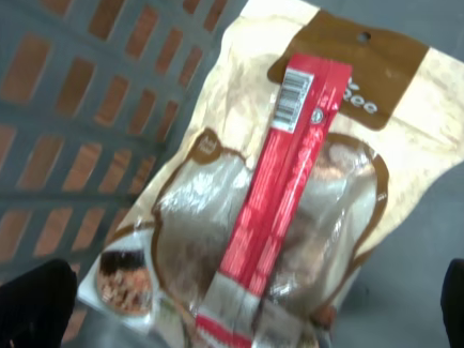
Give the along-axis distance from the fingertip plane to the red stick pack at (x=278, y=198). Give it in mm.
I'd say 82 mm.
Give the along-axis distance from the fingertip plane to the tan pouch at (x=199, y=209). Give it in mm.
I'd say 102 mm.
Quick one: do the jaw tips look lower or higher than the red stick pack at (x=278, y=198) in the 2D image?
The jaw tips are lower in the 2D image.
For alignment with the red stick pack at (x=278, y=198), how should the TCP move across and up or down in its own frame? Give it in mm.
Go 14 mm to the right and 27 mm down.
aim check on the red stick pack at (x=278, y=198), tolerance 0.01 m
no
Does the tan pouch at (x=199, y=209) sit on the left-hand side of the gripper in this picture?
yes
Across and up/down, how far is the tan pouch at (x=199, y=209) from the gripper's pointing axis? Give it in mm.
To line the gripper up with the tan pouch at (x=199, y=209) in its own frame, it should move 31 mm to the left and 47 mm down.
